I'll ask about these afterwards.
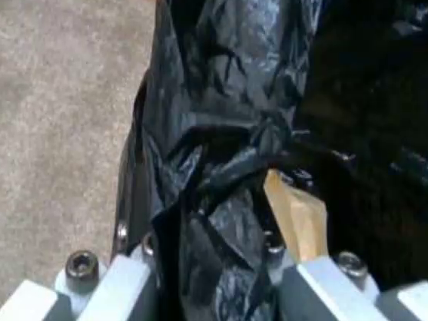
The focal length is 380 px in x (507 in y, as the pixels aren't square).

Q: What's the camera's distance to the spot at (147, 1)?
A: About 59.9 centimetres
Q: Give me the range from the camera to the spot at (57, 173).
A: About 43.1 centimetres
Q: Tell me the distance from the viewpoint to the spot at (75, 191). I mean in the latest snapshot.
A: About 42.6 centimetres
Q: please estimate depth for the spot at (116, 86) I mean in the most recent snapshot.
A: About 51.2 centimetres
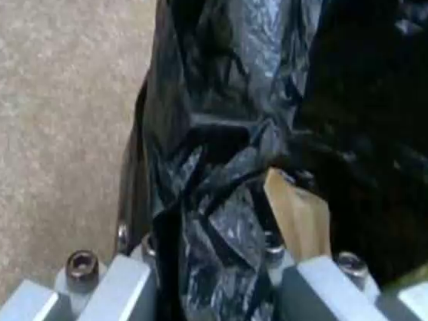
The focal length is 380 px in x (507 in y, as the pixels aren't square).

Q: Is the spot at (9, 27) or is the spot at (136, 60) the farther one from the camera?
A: The spot at (136, 60)
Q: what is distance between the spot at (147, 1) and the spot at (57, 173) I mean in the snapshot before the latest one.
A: About 27.7 centimetres
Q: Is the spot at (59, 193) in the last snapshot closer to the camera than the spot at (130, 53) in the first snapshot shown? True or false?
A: True
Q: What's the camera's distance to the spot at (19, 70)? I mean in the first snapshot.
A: About 48.8 centimetres
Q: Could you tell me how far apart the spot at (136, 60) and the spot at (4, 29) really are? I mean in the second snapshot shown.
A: About 17.1 centimetres
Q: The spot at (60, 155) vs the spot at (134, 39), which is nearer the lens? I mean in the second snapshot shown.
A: The spot at (60, 155)
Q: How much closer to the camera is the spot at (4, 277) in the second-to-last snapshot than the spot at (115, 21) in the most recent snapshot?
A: 14.0 centimetres
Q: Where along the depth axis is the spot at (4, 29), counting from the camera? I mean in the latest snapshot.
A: About 40.2 centimetres
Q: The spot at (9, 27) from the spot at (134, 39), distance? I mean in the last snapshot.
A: About 16.7 centimetres
